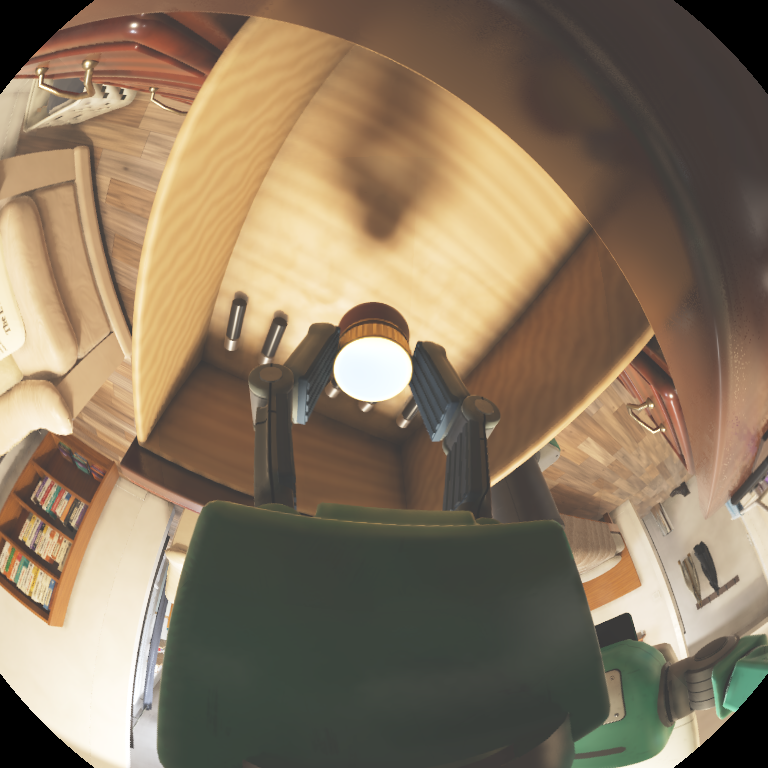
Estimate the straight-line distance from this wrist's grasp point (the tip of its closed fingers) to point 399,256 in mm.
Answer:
126

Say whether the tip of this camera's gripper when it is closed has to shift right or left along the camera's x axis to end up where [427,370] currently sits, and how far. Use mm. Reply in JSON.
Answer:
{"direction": "right", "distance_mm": 22}

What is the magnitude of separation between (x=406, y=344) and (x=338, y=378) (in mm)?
34

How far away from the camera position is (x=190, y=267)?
13.9 centimetres

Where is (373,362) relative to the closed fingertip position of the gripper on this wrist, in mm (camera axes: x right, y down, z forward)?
(-1, -1, 0)

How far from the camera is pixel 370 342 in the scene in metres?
0.121

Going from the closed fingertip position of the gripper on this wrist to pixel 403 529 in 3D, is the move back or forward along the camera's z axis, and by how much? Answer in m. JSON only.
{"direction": "back", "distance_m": 0.083}

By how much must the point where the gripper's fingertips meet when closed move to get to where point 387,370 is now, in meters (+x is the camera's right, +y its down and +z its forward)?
(0.006, 0.002, 0.003)

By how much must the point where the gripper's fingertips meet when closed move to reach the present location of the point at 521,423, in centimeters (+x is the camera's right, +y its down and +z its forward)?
(10.7, 3.8, 7.2)

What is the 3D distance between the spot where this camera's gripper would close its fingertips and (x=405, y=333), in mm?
31

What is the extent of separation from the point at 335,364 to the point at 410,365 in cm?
3.3

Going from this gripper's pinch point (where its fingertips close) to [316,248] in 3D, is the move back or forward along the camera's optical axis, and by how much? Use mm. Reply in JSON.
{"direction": "forward", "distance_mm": 77}

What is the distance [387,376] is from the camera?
0.131 metres

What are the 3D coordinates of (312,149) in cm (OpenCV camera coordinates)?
(-5.1, -16.8, 15.6)

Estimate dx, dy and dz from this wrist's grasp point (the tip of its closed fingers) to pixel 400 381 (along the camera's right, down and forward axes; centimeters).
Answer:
(1.2, 0.7, 0.7)

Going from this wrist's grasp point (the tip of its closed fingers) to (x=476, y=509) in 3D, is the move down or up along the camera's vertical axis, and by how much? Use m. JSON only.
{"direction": "down", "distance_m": 0.043}

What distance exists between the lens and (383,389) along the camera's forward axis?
136 mm

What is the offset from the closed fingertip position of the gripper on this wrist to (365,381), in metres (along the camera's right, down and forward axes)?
(-0.004, 0.007, 0.006)

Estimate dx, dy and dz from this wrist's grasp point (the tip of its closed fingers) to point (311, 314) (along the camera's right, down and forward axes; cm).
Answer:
(-5.8, -5.1, 11.2)

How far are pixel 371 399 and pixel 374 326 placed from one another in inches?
1.40
